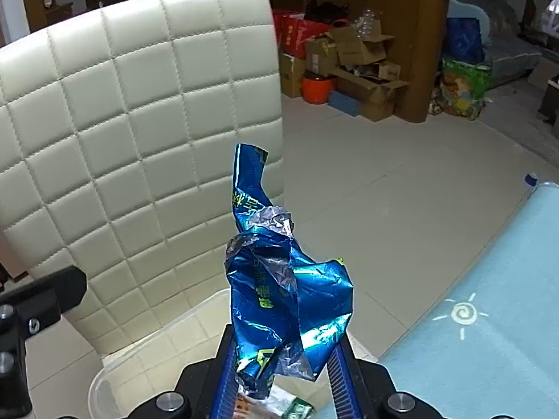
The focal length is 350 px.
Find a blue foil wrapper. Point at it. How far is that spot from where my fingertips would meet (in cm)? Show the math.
Where the fingertips would meet: at (284, 350), depth ≈ 12.9 cm
Blue foil wrapper: at (290, 303), depth ≈ 10.9 cm
Ahead = object depth - fingertip depth = 10.9 - 12.9 = -2.0 cm
Right of the fingertips ≈ 0.2 cm
Down from the fingertips ≈ -2.1 cm
Distance = sqrt(ahead^2 + right^2 + down^2) = sqrt((-2.0)^2 + 0.2^2 + (-2.1)^2) = 2.9 cm
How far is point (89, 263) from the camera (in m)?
0.414
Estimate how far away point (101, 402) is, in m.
0.352
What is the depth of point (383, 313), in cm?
115.0
